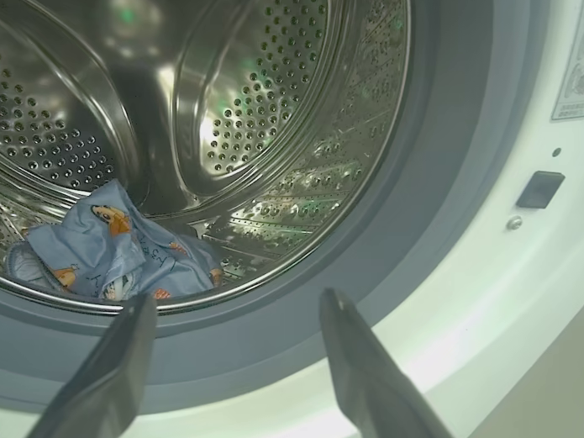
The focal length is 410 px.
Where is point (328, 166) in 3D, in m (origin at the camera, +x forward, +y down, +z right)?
(0.504, -0.063, 0.044)

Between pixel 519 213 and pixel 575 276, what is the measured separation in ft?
0.221

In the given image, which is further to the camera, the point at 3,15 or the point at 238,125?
the point at 238,125

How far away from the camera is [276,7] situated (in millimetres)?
463

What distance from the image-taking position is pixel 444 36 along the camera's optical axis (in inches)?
8.44

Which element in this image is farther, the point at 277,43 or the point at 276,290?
the point at 277,43

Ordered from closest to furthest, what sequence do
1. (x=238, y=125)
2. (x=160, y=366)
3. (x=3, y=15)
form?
(x=160, y=366) < (x=3, y=15) < (x=238, y=125)

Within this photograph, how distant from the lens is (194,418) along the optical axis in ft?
0.896

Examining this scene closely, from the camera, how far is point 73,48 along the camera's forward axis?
407 mm

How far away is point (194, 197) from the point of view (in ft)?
1.808

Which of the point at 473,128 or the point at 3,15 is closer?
the point at 473,128

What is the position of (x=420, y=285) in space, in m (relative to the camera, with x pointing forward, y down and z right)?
(0.268, 0.042, 0.081)

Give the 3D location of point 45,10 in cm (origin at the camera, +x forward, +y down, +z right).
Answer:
(37.8, -20.6, -24.2)

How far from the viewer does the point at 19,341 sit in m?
0.215

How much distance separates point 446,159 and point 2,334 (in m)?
0.262

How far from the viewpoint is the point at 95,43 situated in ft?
1.340

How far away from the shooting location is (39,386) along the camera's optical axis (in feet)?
0.680

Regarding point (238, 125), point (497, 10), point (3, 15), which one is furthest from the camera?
point (238, 125)

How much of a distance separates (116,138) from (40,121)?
3.41 inches

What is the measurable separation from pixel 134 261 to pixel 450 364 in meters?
0.261

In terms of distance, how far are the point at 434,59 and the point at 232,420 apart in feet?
0.885

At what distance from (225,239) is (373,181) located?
0.269 metres

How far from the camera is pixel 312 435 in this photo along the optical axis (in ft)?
1.036
